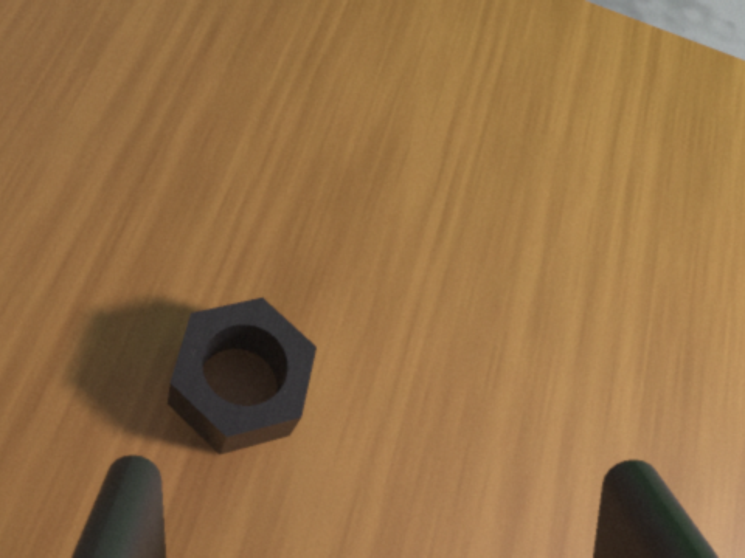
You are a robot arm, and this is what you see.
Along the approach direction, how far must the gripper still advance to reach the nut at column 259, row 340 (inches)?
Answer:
3.7 inches
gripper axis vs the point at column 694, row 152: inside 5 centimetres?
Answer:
No
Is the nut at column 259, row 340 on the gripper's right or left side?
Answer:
Left
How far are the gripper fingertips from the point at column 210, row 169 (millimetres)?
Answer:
145 millimetres
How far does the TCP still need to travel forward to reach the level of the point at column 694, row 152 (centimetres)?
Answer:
17.7 centimetres
